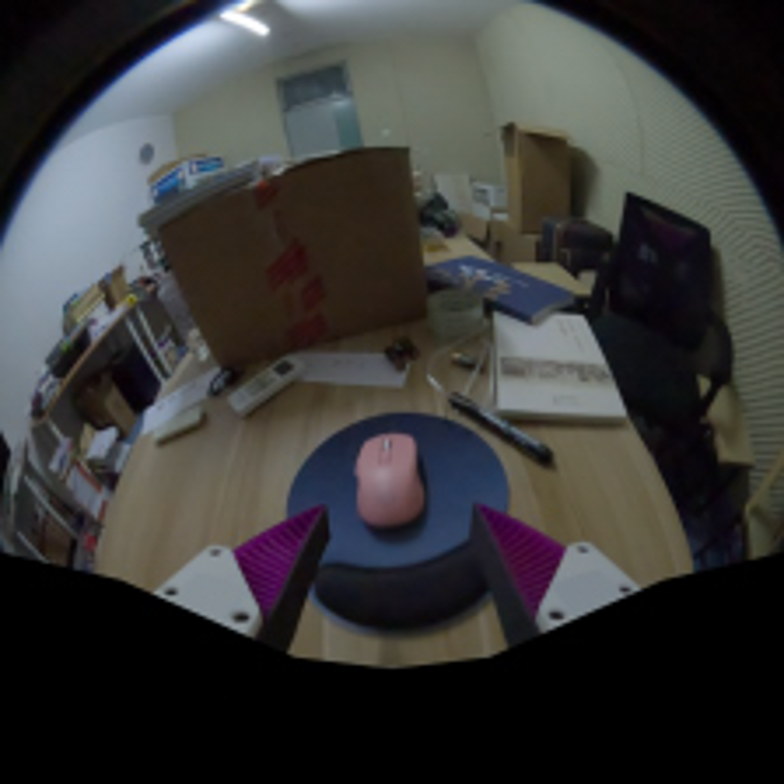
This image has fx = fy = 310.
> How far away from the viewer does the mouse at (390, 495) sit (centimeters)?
About 25.9cm.
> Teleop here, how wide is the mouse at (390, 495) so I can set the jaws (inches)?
Probably around 2.1in.
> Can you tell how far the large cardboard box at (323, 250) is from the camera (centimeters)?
Roughly 42.7cm.
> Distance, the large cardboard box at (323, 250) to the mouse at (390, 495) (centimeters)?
It's about 36.5cm.
